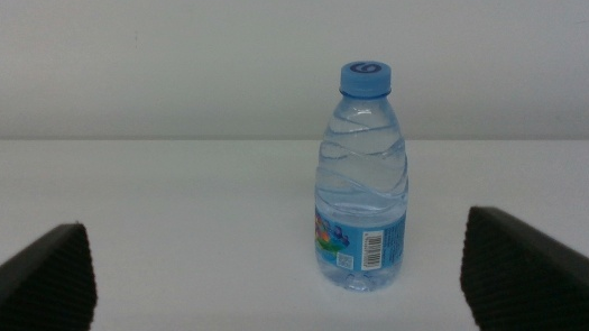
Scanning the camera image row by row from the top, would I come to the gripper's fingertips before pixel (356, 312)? Yes.
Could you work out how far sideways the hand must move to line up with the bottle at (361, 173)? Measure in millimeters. 61 mm to the right.
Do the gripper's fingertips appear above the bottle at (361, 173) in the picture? No.
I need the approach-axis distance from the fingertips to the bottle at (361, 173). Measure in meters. ~0.205 m.
